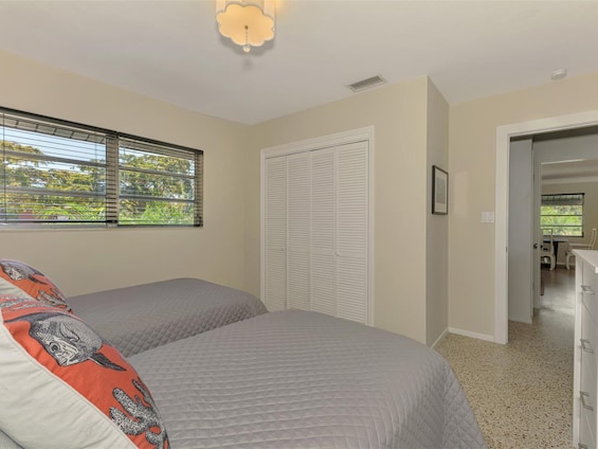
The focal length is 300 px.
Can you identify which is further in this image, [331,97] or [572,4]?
[331,97]

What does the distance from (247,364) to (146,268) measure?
94.1 inches

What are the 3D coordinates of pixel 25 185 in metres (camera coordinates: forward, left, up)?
(2.49, 2.17, 0.31)

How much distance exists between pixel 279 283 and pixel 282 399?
2.79m

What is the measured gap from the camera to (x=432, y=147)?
110 inches

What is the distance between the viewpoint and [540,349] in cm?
279

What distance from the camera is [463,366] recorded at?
2508mm

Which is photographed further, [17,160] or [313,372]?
[17,160]

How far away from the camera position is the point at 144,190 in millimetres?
3243

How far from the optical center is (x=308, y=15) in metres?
1.89

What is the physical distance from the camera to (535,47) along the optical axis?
2172mm

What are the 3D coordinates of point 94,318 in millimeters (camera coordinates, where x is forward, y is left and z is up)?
(1750, 1148, -528)

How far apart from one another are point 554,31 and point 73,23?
3178mm

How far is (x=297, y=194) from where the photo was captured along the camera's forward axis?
357 centimetres

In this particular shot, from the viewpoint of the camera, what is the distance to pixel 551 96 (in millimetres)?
2711

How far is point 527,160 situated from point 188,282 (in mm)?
3946

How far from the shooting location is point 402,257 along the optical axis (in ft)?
9.13

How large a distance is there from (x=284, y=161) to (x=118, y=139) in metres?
1.73

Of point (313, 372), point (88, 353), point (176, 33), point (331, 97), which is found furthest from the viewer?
point (331, 97)

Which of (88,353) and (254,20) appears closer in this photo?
(88,353)

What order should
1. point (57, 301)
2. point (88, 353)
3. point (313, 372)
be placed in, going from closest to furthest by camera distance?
point (88, 353) < point (313, 372) < point (57, 301)

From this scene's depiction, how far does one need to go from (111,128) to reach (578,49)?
3916mm

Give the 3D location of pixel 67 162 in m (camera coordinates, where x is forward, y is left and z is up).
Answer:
(2.70, 2.01, 0.54)
